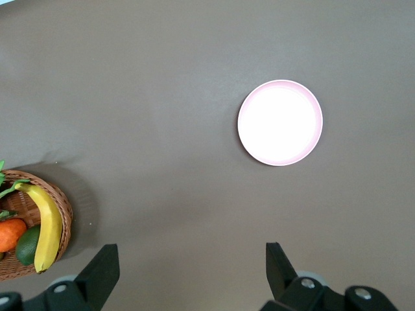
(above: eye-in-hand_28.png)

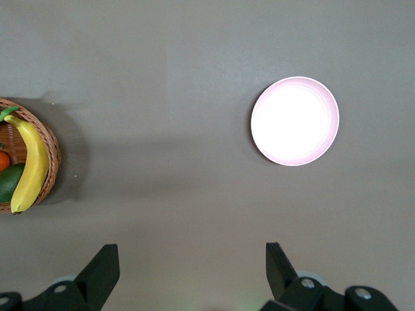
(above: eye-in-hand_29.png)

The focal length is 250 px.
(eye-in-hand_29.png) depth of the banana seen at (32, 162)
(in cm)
51.4 cm.
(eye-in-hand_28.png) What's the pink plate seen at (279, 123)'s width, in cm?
20.0 cm.
